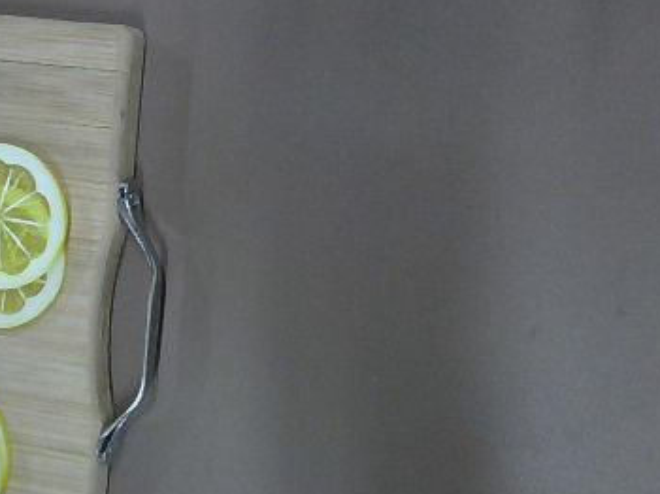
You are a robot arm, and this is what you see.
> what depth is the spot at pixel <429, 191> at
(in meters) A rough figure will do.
About 0.34 m
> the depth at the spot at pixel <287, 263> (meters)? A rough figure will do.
About 0.35 m
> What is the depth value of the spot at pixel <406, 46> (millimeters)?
About 332 mm
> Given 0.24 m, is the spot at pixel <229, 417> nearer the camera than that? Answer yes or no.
No
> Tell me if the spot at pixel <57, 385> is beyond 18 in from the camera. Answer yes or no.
No
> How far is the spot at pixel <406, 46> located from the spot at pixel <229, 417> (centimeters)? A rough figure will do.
About 17 cm
